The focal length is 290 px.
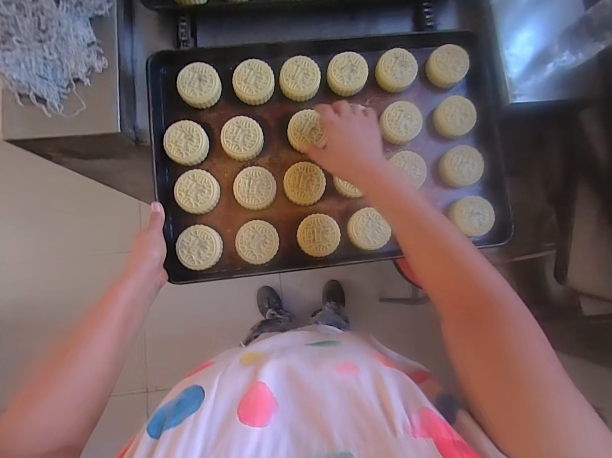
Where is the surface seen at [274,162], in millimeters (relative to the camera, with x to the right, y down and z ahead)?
(-56, -118, 516)

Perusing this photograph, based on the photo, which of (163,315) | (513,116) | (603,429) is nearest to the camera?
(603,429)

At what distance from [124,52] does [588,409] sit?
72.7 cm

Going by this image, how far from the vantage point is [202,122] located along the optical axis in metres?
0.512

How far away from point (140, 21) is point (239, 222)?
423 millimetres

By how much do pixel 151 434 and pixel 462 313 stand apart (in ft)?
0.953

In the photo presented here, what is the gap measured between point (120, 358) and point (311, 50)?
0.575 m

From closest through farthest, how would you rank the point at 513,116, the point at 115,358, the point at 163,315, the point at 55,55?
the point at 115,358 < the point at 55,55 < the point at 513,116 < the point at 163,315

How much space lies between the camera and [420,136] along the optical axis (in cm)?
54.2

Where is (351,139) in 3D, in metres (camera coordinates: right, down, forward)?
(0.062, -0.122, 0.399)

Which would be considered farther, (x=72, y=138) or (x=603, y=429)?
(x=72, y=138)

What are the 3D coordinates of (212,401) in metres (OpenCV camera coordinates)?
(-0.079, 0.146, 0.245)

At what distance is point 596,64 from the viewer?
0.611 metres

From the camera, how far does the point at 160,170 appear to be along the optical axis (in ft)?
1.603

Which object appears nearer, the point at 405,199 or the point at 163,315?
the point at 405,199

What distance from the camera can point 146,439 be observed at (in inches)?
8.85

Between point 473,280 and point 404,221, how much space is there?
10.4 cm

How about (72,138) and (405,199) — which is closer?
(405,199)

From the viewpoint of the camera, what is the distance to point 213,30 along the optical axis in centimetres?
53.8

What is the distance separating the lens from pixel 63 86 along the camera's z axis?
45.7 centimetres

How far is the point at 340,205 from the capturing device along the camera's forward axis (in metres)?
0.520

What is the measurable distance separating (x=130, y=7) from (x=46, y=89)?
0.224 m

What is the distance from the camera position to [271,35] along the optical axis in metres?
0.544
